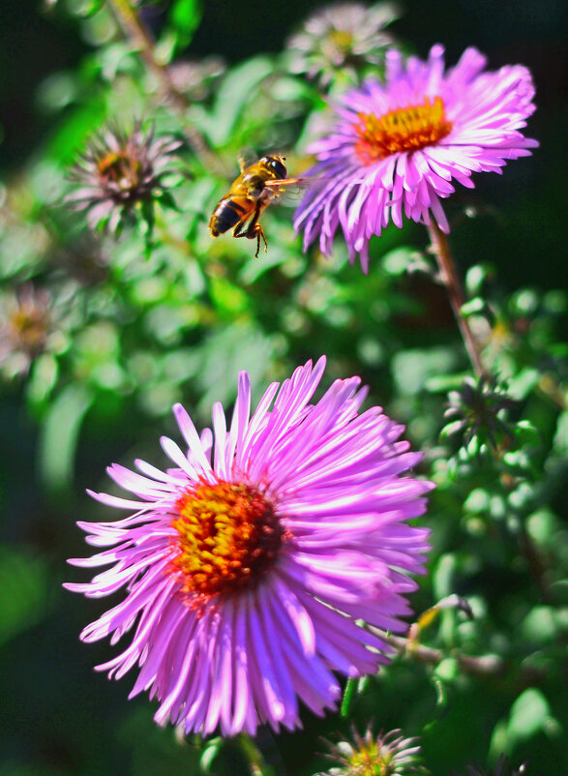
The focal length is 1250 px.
Q: distance camera the green stem at pixel column 455, row 292
Round it.
A: 15 centimetres
